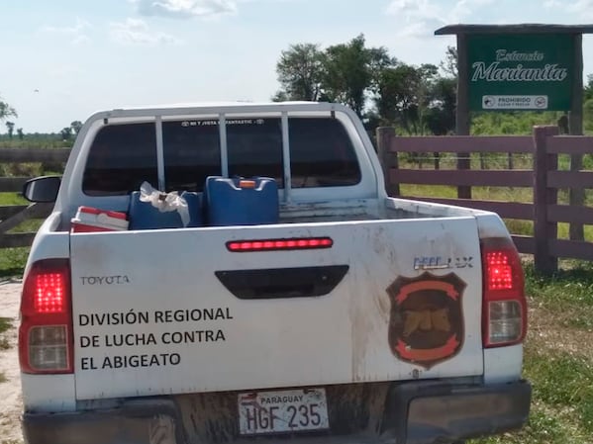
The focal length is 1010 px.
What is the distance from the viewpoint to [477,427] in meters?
4.14

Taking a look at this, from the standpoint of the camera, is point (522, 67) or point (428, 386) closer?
point (428, 386)

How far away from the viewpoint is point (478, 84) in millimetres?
12911

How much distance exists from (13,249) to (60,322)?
10.1m

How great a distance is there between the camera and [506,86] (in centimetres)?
1283

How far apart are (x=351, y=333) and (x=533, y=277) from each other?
21.1 feet

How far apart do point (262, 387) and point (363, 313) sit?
0.50m

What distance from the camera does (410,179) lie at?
12.5 m

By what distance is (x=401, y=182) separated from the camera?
1269 cm

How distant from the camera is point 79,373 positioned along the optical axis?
3939 mm

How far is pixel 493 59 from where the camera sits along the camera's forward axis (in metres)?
12.9

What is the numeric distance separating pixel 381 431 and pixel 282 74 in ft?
82.7

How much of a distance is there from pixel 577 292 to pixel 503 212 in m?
1.90

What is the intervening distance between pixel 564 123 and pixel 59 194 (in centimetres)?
1707

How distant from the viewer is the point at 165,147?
5.91m

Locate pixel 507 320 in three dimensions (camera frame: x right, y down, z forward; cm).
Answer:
(87, 41, 419)

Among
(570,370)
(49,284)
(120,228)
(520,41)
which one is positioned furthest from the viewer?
(520,41)

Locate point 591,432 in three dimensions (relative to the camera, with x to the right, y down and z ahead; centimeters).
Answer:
(169, 121, 581)

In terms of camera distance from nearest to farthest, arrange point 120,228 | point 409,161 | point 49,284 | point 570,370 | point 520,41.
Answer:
point 49,284 < point 120,228 < point 570,370 < point 520,41 < point 409,161

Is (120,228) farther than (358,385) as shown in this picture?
Yes

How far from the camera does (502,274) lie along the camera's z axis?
4145mm

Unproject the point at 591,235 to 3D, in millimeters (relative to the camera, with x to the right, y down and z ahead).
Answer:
(3918, 184, 13509)

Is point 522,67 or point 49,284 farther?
point 522,67
